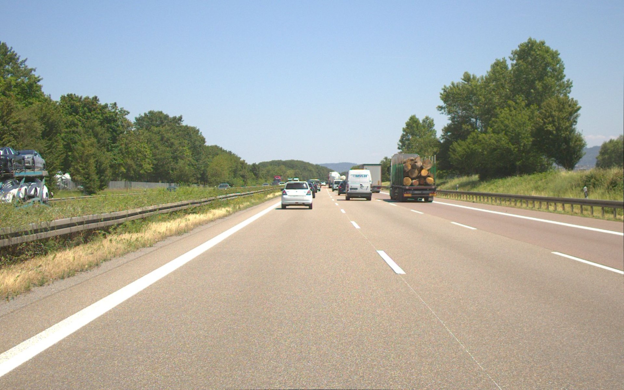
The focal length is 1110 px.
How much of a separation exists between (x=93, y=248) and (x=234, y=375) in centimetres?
1514

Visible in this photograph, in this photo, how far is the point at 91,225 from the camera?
78.1 ft

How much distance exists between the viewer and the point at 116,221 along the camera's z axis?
26.7 m

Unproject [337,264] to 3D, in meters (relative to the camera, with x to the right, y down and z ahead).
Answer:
(0.50, 1.31, 19.99)

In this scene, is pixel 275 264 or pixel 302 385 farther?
pixel 275 264

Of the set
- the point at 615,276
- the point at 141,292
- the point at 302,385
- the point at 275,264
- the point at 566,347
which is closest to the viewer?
the point at 302,385

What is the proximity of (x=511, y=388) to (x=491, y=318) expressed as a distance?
4.25 meters

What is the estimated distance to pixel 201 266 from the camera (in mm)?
19386

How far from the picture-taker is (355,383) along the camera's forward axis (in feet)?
27.5

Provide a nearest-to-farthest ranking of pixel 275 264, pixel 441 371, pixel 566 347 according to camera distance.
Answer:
pixel 441 371, pixel 566 347, pixel 275 264

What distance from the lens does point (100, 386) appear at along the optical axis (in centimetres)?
829

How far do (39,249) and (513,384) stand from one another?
42.9 ft

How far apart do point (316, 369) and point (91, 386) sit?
1833mm

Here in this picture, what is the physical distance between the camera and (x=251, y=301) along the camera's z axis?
1395cm

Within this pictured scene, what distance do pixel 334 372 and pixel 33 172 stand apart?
5979 cm

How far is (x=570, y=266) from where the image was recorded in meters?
19.9

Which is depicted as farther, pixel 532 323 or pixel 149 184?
pixel 149 184

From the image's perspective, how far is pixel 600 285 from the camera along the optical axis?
1651 cm

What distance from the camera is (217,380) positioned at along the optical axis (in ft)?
27.8

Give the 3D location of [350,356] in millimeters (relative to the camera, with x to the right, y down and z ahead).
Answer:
(354, 1429, 9695)

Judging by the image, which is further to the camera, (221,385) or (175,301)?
(175,301)

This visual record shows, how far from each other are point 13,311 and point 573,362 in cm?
687

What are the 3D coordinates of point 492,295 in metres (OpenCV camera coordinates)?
(2.43, 1.38, 14.82)
